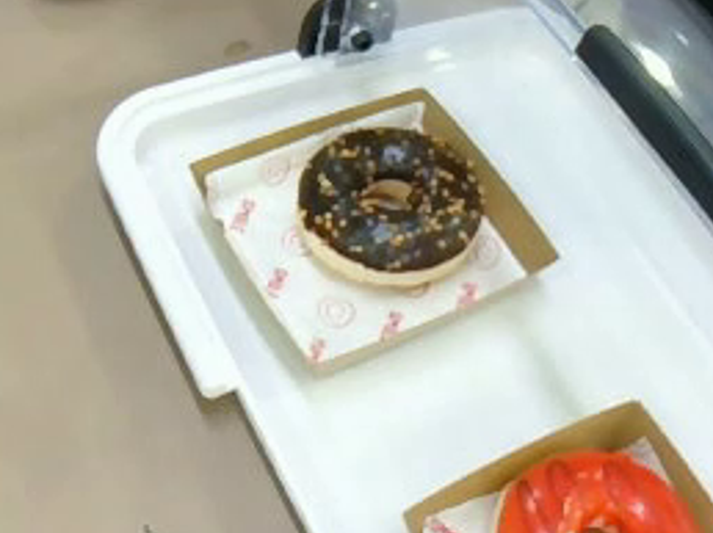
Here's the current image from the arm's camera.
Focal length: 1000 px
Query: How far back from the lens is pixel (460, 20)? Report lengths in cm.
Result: The depth is 59.3cm.
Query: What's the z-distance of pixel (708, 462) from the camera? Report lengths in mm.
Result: Its depth is about 466mm.
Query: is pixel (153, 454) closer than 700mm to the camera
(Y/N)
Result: Y
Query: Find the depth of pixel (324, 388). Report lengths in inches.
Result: Pixel (324, 388) sits about 18.2in away.
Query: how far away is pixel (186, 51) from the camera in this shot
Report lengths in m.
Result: 0.580m.
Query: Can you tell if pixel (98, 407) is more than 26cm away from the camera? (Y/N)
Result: Y
